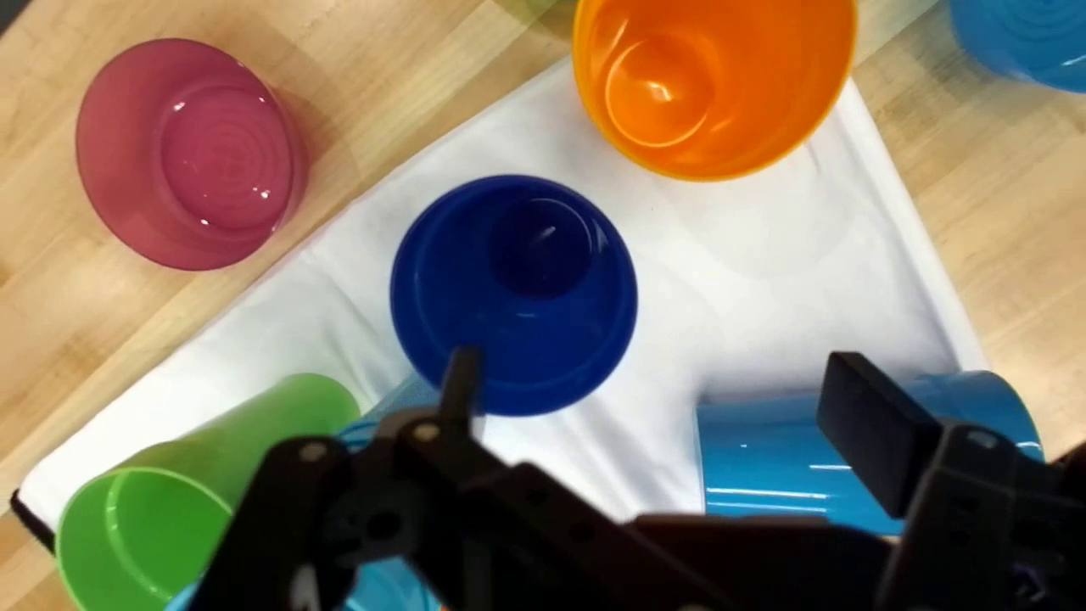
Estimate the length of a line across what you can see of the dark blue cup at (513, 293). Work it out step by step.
Real size ≈ 9.2 cm
Endpoints: (405, 237), (625, 351)
Apparent size = √((625 − 405)² + (351 − 237)²) = 248 px
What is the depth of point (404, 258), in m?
0.233
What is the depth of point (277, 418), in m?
0.327
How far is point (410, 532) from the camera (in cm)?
11.3
